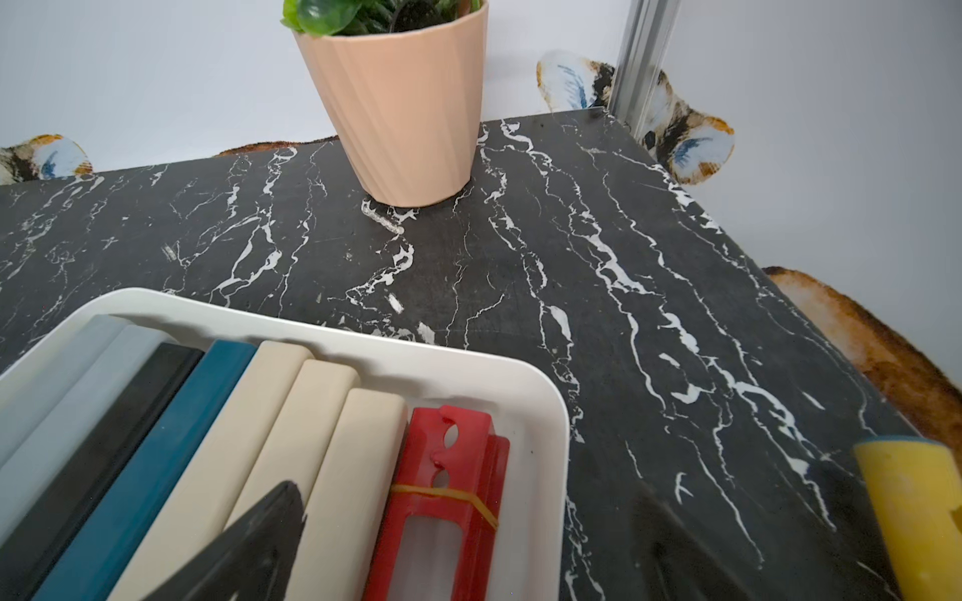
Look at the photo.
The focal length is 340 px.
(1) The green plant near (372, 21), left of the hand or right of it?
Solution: left
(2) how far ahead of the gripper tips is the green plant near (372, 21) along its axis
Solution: 19.7 centimeters
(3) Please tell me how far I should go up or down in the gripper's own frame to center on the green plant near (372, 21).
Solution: 14.0 centimeters up
